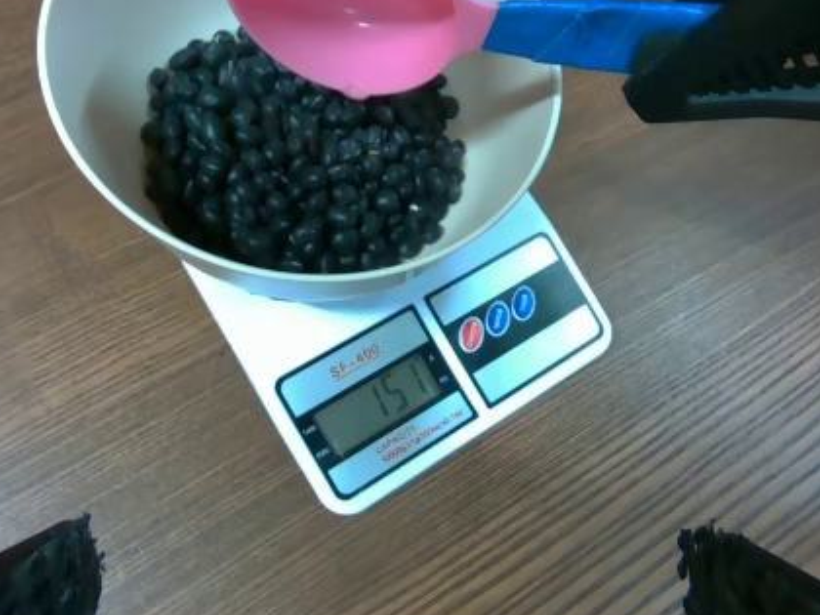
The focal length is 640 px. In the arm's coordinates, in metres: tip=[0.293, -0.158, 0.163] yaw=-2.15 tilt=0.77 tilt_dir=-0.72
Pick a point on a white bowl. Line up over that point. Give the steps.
White bowl: at (92, 100)
Where the gripper would land: (348, 542)
Offset right in the picture ≈ -0.096 m
Offset up in the picture ≈ 0.144 m
Picture right, in the arm's axes = (cos(yaw), sin(yaw)) = (cos(-2.15), sin(-2.15)) = (-0.547, -0.837)
Picture up, in the arm's axes = (-sin(yaw), cos(yaw)) = (0.837, -0.547)
Move = offset right · picture right + offset up · picture up = -0.096 · (-0.547, -0.837) + 0.144 · (0.837, -0.547) = (0.173, 0.002) m
Target = tip + move = (0.293, -0.158) + (0.173, 0.002) = (0.466, -0.156) m
Distance to move = √(0.173² + 0.002²) = 0.173 m
Lined up before moving (within 0.02 m)? 0.173 ≥ 0.02, so no
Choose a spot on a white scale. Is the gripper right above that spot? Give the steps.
White scale: at (565, 344)
Where the gripper would land: (348, 542)
Offset right in the picture ≈ 0.093 m
Offset up in the picture ≈ 0.085 m
Picture right, in the arm's axes = (cos(yaw), sin(yaw)) = (cos(-2.15), sin(-2.15)) = (-0.547, -0.837)
Picture up, in the arm's axes = (-sin(yaw), cos(yaw)) = (0.837, -0.547)
Move = offset right · picture right + offset up · picture up = 0.093 · (-0.547, -0.837) + 0.085 · (0.837, -0.547) = (0.020, -0.124) m
Target = tip + move = (0.293, -0.158) + (0.020, -0.124) = (0.313, -0.282) m
Distance to move = √(0.020² + (-0.124)²) = 0.126 m
Lined up (within 0.02 m)? 0.126 ≥ 0.02, so no
